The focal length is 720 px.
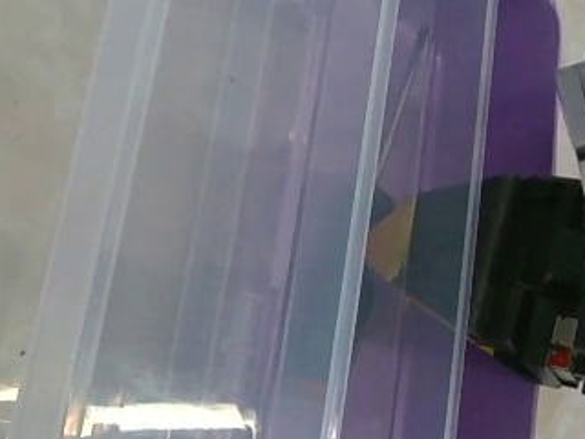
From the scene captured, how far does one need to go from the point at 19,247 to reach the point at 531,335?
0.579 ft

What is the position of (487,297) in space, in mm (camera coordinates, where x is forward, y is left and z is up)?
(252, -68, -27)

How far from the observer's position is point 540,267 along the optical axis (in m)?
0.248

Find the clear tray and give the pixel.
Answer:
[253,189]

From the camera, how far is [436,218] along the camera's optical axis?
0.267m

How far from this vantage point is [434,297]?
0.835 ft

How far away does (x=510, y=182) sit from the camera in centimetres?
26.1

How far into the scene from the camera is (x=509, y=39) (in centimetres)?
34.3

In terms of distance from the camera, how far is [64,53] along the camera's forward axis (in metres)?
0.263

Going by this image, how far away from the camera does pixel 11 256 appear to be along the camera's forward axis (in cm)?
24.0

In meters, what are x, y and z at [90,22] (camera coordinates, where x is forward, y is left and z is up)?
(0.271, 0.075, 0.073)

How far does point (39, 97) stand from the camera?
25.4 cm
